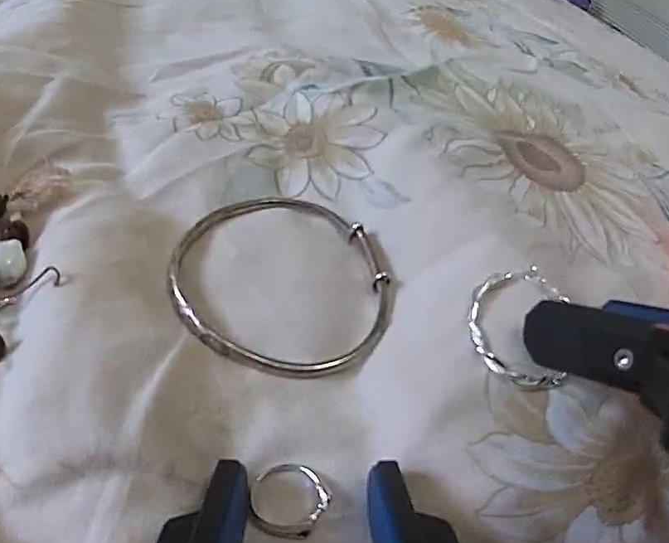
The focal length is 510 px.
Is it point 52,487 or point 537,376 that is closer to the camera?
point 52,487

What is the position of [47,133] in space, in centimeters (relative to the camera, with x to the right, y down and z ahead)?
(-10.8, -5.6, 16.8)

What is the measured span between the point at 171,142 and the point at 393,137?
0.289ft

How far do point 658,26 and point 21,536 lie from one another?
1.91 meters

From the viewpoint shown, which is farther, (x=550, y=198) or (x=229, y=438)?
(x=550, y=198)

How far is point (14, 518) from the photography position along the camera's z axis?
87 millimetres

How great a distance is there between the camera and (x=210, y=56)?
245mm

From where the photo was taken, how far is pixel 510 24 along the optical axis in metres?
0.44

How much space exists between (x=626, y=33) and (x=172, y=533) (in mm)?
1977

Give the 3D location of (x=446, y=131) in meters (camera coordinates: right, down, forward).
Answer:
(0.049, -0.062, 0.215)

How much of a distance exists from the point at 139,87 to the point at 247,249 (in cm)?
11.6

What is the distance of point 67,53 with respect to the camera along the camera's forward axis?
20.6 centimetres

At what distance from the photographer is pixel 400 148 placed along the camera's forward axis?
197mm

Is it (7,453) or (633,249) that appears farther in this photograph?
(633,249)

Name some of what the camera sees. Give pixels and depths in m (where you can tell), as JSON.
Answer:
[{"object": "plain silver bangle", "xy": [281, 298]}, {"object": "twisted silver hoop", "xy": [514, 327]}, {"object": "sunflower-print quilt", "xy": [231, 58], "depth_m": 0.244}, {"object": "small silver ring", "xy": [288, 501]}]

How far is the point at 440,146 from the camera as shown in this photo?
204 mm

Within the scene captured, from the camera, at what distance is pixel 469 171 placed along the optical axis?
0.645 feet

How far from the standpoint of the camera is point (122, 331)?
0.13 meters
